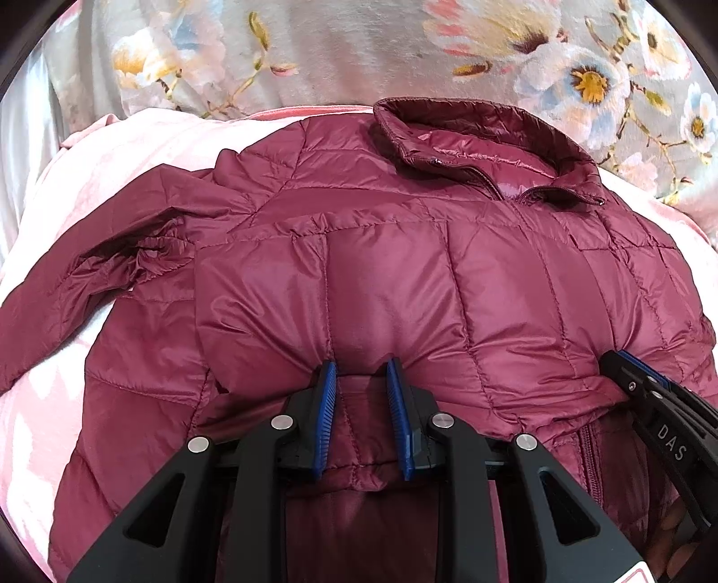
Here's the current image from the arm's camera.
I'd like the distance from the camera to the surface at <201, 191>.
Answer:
Roughly 7.0 inches.
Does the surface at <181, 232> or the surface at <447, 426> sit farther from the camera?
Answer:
The surface at <181, 232> sits farther back.
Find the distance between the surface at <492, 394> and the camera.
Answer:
Its depth is about 4.1 inches.
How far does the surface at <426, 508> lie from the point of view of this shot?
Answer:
I'd estimate 3.1 inches.
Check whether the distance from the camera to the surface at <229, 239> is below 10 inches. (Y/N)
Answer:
Y.
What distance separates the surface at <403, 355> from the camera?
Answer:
Its depth is about 4.6 inches.
